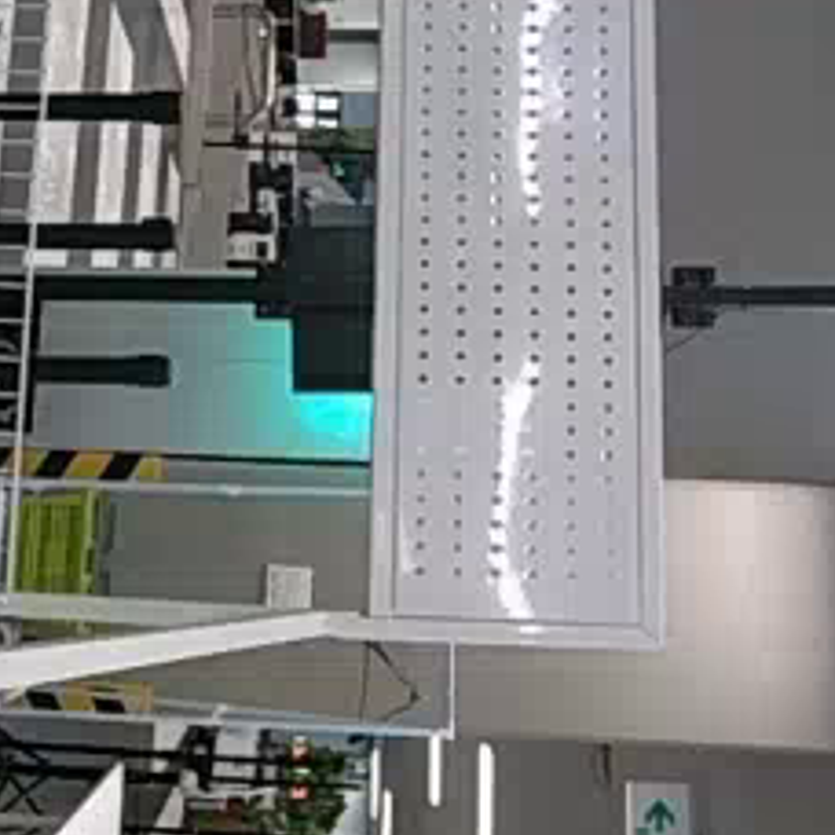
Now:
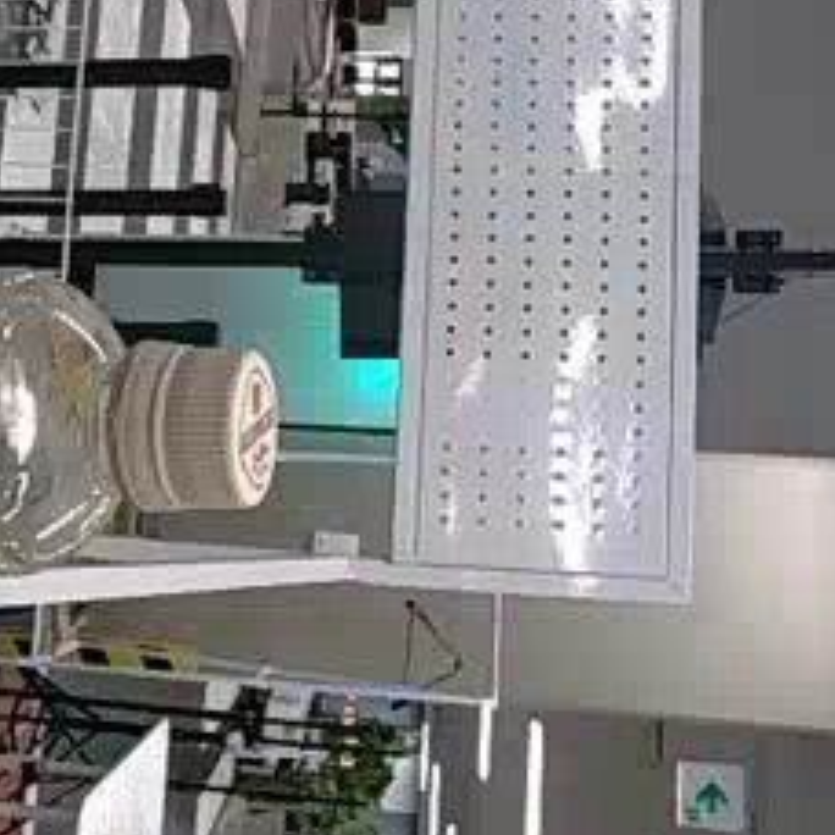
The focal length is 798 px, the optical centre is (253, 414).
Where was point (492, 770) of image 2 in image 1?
[444, 798]
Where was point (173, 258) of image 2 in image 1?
[119, 293]
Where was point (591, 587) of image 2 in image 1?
[565, 636]
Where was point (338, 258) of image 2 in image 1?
[288, 291]
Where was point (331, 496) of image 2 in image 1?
[283, 530]
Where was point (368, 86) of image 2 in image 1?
[308, 118]
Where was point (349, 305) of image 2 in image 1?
[302, 340]
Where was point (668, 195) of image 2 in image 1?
[629, 246]
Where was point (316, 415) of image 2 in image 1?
[267, 448]
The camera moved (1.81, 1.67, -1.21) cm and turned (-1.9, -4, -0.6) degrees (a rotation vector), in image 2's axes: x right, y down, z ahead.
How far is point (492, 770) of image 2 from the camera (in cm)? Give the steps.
In image 1: (444, 798)
Lens distortion: small
Corrected for the turn = (444, 798) rotated by (1.9, 4, 0.6) degrees = (497, 775)
Disparity in x = 497 - 492 = 5 px, too small to triangulate
Depth: about 300.8 cm
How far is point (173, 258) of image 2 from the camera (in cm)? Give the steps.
In image 1: (119, 293)
Lens distortion: small
Corrected for the turn = (119, 293) rotated by (1.9, 4, 0.6) degrees = (177, 266)
Disparity in y = 266 - 258 = 8 px, too small to triangulate
Depth: about 152.4 cm
